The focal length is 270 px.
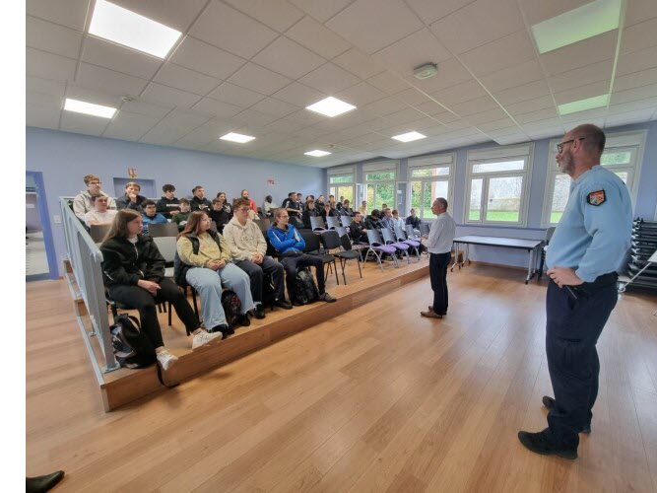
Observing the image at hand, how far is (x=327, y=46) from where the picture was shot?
2.66 m

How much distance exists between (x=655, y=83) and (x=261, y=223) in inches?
213

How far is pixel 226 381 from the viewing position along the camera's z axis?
2.13 m

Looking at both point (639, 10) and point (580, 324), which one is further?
point (639, 10)

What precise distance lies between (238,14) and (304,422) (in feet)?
10.1

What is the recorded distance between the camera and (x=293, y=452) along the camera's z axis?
1481mm

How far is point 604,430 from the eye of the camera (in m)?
1.48

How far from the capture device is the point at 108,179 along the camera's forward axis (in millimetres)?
6619

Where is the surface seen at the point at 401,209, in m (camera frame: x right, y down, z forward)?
(2.29, -1.14, 8.18)

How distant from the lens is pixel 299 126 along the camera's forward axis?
518cm

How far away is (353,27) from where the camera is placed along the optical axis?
2.30m

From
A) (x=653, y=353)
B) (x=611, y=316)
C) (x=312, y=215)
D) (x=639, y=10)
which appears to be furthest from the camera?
(x=312, y=215)

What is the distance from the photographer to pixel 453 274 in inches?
214

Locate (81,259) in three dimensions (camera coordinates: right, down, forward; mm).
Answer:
(-1759, 96, 2146)

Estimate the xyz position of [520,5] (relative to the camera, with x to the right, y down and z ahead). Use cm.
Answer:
(147, -184, 193)

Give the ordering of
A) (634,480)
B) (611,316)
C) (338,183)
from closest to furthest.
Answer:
(634,480) < (611,316) < (338,183)

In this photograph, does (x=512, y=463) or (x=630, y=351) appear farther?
(x=630, y=351)

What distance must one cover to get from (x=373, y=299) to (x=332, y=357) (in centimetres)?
160

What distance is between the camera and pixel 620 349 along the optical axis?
234cm

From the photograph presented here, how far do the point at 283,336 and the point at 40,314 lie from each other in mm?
3092

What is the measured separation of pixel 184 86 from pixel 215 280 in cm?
277

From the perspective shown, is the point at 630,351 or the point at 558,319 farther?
the point at 630,351

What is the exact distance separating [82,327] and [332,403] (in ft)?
8.38
